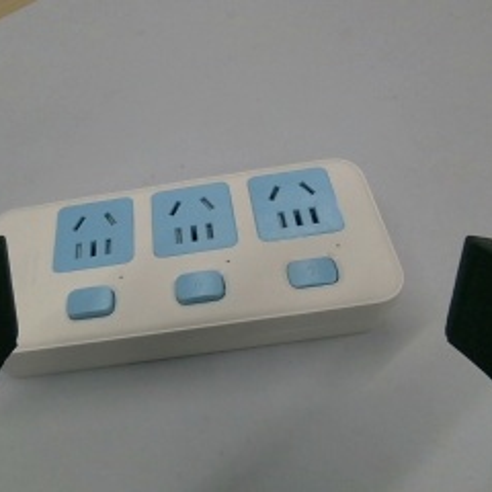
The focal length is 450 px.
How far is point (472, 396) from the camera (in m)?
0.162
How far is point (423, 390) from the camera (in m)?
0.166
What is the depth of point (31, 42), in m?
0.328
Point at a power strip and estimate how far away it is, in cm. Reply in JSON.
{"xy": [242, 261], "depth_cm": 17.1}
